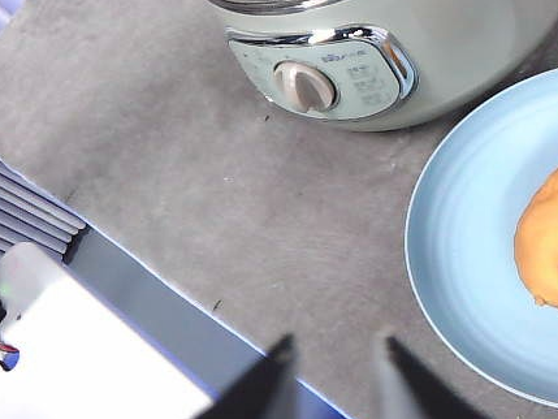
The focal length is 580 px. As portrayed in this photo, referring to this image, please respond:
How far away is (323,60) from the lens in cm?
33.0

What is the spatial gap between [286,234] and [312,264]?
0.04m

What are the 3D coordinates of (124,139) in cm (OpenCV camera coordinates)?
(-14.2, -6.4, 56.6)

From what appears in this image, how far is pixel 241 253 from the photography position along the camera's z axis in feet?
1.44

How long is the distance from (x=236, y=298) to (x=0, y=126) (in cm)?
41.0

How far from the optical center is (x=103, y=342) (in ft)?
1.54

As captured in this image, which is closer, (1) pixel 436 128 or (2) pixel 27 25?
(1) pixel 436 128

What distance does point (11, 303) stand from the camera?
1.777 feet

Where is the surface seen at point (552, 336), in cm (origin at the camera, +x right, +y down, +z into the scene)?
(14.4, 6.7, 29.6)

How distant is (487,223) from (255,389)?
277 millimetres

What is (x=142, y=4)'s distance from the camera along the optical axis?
2.150ft

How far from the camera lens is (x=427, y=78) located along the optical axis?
0.34 meters

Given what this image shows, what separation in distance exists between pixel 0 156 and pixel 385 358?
63.0 cm

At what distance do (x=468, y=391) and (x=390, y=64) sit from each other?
0.19 metres

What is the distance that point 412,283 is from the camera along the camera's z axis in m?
0.33

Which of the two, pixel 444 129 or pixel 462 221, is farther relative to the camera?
pixel 444 129

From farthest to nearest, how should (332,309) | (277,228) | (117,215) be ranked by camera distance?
(117,215) → (277,228) → (332,309)

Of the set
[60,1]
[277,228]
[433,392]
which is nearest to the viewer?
[433,392]

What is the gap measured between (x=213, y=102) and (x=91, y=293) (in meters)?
0.19

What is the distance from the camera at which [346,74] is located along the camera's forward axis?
336 mm

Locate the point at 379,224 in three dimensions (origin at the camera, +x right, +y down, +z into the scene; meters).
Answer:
(0.067, 0.010, 0.387)

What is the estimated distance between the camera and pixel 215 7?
354 millimetres

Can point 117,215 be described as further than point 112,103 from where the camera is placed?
No
